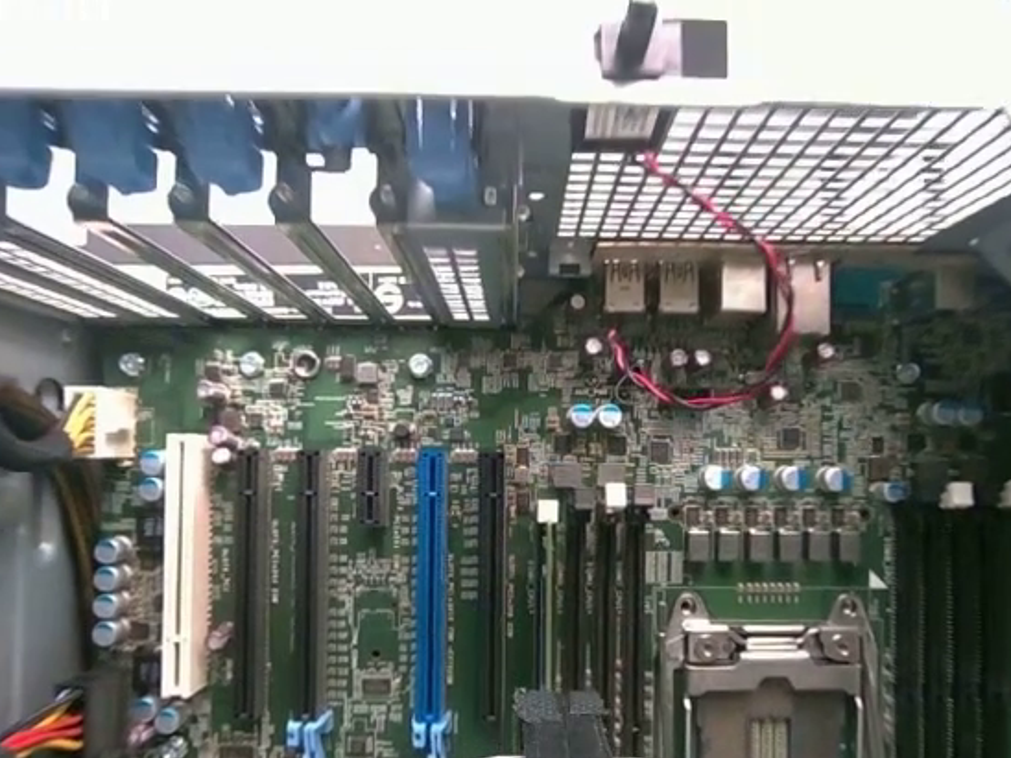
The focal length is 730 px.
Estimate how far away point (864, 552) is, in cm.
25.2
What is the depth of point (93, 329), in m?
0.249
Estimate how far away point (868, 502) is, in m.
0.252
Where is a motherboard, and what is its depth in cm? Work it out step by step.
Location: (438, 524)
Edge pixels: (102, 571), (955, 554)
Span in the image = √((955 - 102)² + (571 - 554)²) = 853 px
True span ≈ 29.0 cm
Depth = focal length · true span / span in the image = 730 · 29.0 / 853 = 24.8 cm
